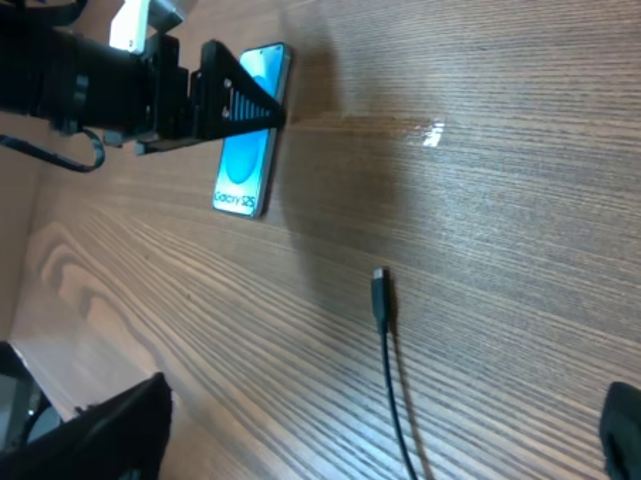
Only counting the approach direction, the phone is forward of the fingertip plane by 0.295m.
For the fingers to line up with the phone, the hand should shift 0.124m to the left.
